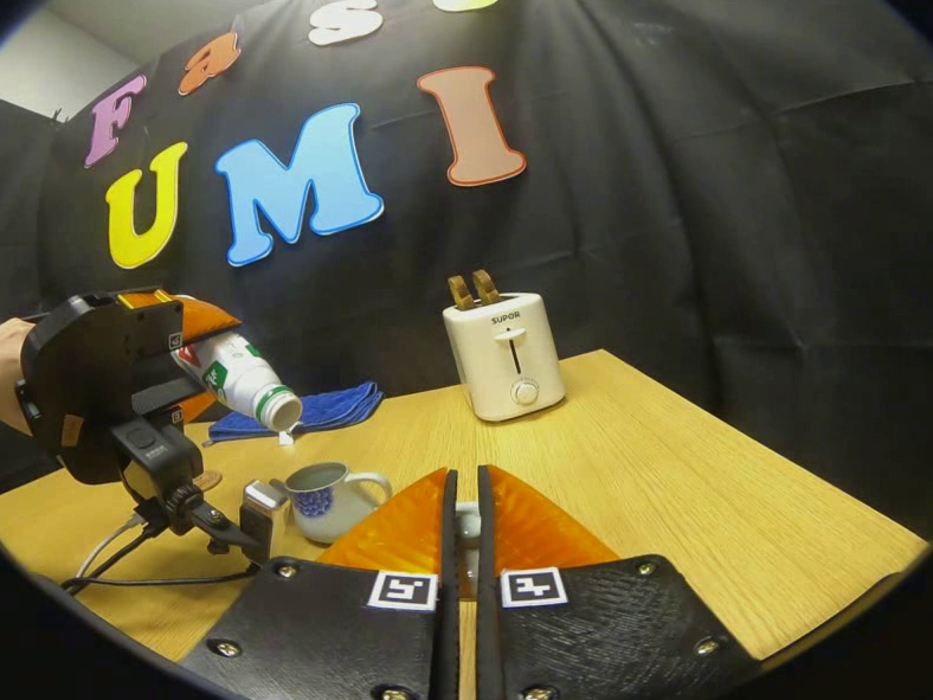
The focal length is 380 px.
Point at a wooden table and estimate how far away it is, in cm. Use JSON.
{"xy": [738, 513], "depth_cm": 15.7}
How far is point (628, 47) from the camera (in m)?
0.534
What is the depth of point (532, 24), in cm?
64.8
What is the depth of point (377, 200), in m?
0.664
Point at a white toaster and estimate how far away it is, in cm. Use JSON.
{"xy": [507, 358], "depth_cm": 43.3}
